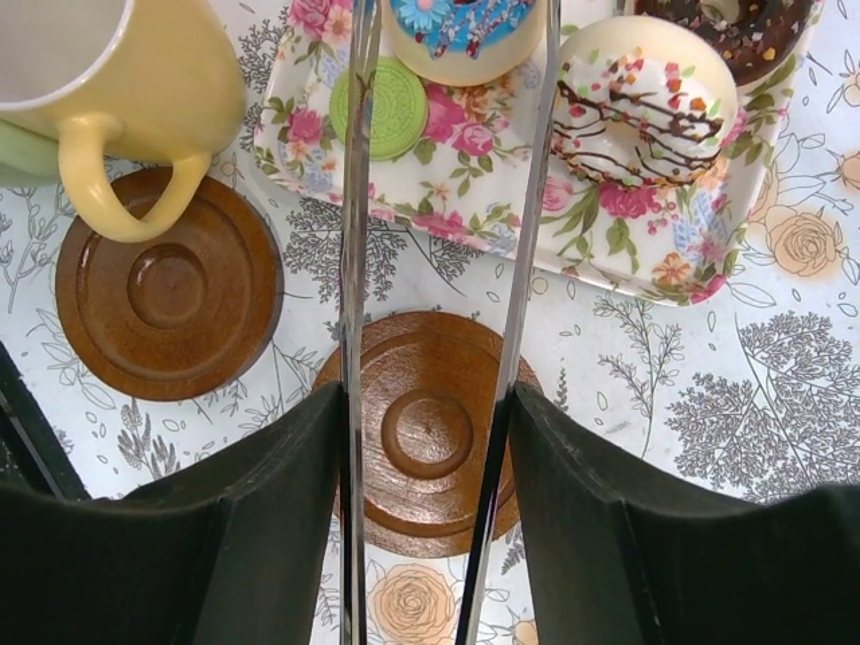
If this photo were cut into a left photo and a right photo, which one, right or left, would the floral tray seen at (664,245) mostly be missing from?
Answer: left
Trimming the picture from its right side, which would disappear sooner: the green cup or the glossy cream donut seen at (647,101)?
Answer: the glossy cream donut
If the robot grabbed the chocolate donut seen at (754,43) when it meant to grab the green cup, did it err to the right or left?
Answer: right
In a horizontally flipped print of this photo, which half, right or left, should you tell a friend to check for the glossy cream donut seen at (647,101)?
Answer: left
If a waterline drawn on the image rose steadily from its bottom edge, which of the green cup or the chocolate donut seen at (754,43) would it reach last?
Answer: the chocolate donut
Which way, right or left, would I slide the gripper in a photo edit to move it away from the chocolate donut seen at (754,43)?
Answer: left
